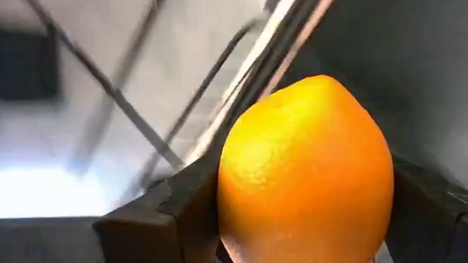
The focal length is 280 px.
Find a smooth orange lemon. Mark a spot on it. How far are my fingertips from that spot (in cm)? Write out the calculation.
Where the fingertips would meet: pixel (298, 158), depth: about 11.0 cm
Smooth orange lemon: pixel (304, 167), depth: about 7.2 cm
Forward = object depth - fingertip depth = 7.2 - 11.0 = -3.8 cm
Right of the fingertips: about -0.2 cm
Down from the fingertips: about -0.4 cm
Distance = sqrt(forward^2 + right^2 + down^2) = sqrt((-3.8)^2 + (-0.2)^2 + (-0.4)^2) = 3.8 cm
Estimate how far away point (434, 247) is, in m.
0.066
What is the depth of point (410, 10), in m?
0.262
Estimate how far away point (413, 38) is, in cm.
26.3
